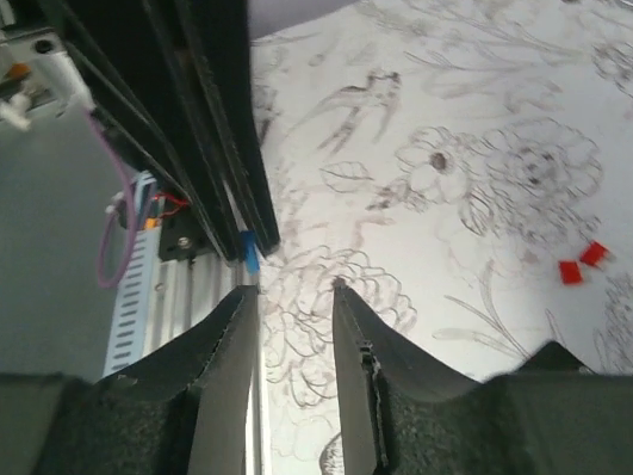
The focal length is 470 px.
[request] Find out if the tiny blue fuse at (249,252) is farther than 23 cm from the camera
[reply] No.
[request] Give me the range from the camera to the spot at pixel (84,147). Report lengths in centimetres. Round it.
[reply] 64 cm, roughly.
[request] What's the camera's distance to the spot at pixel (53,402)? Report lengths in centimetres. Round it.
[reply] About 3 cm.
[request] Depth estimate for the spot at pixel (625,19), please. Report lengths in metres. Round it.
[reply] Close to 0.48 m.
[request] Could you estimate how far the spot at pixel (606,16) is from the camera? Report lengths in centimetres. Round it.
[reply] Around 49 cm.
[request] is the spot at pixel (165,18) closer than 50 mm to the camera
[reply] No.
